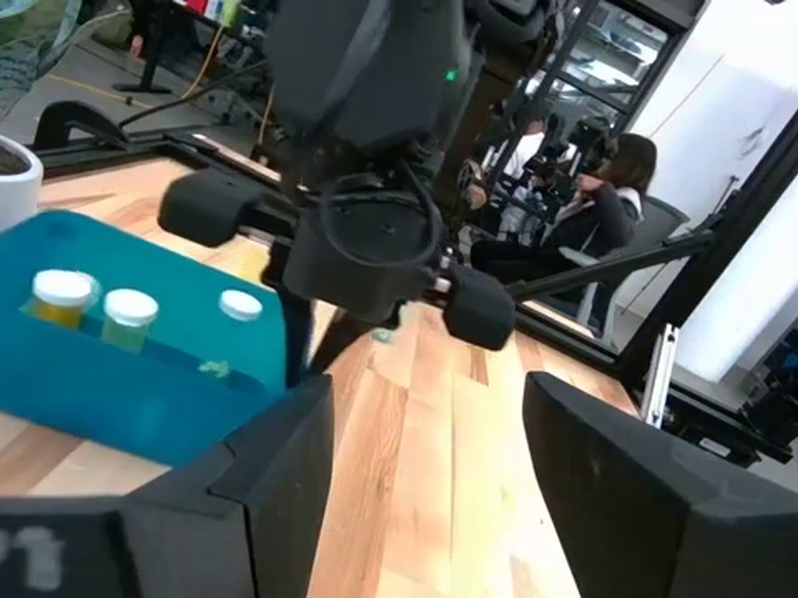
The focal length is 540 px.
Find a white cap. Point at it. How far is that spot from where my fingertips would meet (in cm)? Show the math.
Where the fingertips would meet: at (436, 399), depth ~ 11.0 cm
White cap: at (240, 304), depth ~ 36.5 cm
Ahead = object depth - fingertip depth = 36.5 - 11.0 = 25.5 cm
Right of the fingertips ~ -10.9 cm
Down from the fingertips ~ -2.0 cm
Distance = sqrt(ahead**2 + right**2 + down**2) = sqrt(25.5**2 + (-10.9)**2 + (-2.0)**2) = 27.8 cm
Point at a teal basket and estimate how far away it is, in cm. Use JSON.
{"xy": [137, 401], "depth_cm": 27.8}
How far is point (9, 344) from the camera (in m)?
0.263
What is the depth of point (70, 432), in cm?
29.1
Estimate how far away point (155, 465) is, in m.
0.303
